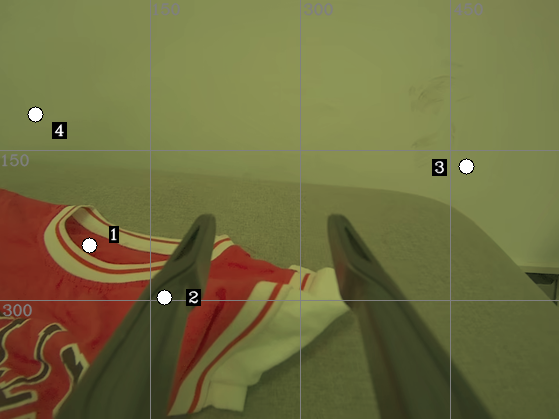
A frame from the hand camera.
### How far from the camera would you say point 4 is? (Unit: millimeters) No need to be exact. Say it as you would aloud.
five hundred twenty-six millimetres

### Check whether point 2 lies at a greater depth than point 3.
no

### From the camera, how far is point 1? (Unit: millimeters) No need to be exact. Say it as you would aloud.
two hundred thirty-five millimetres

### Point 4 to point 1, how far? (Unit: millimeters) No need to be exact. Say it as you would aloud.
four hundred eighty-seven millimetres

